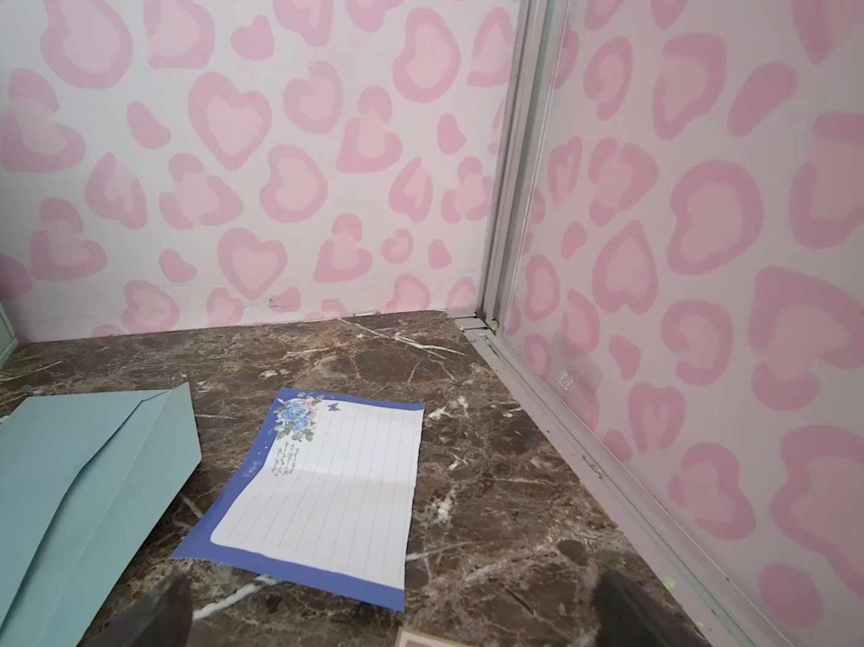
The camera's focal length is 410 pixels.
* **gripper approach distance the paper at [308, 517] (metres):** 0.117
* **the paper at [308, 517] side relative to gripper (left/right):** left
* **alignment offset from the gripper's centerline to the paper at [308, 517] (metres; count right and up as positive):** [-0.051, -0.098]
